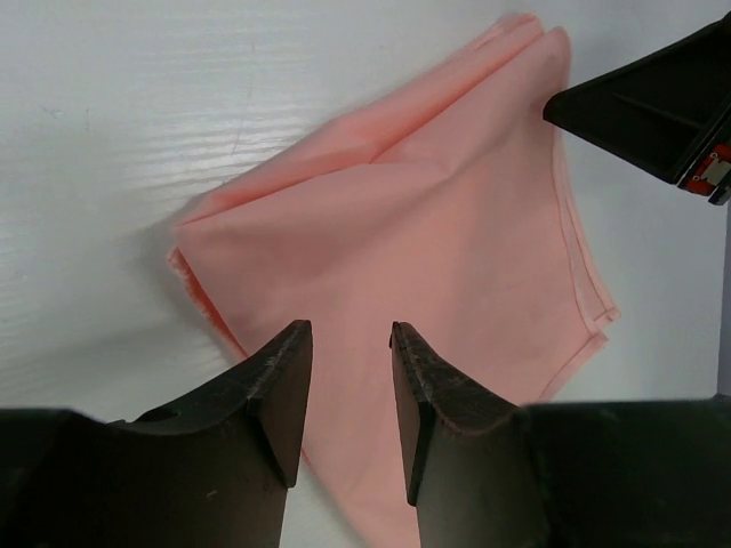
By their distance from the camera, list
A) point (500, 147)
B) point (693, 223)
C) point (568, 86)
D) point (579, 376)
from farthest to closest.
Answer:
point (693, 223)
point (579, 376)
point (568, 86)
point (500, 147)

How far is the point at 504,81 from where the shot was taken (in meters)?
0.246

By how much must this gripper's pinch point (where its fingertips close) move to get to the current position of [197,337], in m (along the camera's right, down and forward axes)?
(-0.065, 0.007, 0.033)

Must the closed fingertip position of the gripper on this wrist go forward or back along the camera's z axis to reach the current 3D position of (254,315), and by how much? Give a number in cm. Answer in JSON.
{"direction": "forward", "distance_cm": 4.1}

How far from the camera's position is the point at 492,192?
0.273 m

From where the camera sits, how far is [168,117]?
0.544 feet

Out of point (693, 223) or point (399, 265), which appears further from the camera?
point (693, 223)

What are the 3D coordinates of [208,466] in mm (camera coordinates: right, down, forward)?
(-22, 25, 60)

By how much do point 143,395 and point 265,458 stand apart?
0.348 ft

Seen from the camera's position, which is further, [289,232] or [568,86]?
[568,86]

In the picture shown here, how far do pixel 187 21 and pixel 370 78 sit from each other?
0.275 ft

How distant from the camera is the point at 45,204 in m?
0.148

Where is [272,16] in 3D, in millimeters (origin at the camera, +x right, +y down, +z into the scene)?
(-40, -109, 182)

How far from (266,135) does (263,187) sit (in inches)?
0.92

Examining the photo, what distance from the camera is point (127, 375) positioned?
6.68 inches

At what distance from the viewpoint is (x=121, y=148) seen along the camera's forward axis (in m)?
0.159

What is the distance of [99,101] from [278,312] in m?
0.103

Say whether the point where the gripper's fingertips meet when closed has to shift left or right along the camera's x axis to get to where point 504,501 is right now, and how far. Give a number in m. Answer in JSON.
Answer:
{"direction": "right", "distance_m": 0.020}

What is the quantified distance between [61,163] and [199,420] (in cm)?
12.7

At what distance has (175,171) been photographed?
0.557 ft

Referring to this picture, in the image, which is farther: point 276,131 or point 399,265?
point 399,265

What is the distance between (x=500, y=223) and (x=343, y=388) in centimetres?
14.3

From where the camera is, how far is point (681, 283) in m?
0.455

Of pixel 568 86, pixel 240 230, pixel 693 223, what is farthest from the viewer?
pixel 693 223

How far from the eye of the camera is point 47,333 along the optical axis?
153 mm

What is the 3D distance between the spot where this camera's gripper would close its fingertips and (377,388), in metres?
0.101

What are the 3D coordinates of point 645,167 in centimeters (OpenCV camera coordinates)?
(12.8, -5.2, 20.4)
